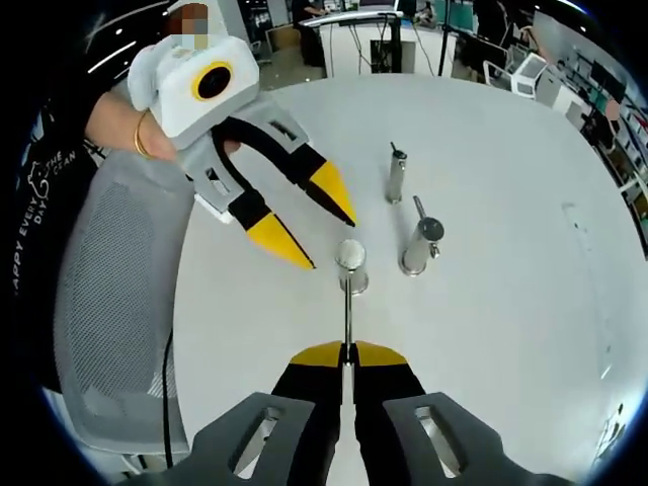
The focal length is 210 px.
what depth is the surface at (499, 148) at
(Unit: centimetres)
24.9 centimetres

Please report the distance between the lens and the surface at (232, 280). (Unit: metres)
0.204 metres

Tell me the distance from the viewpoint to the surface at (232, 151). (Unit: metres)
0.164 metres

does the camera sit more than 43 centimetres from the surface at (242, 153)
no

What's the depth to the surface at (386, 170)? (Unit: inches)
9.5 inches

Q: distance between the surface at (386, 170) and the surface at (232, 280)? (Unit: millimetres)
215 millimetres

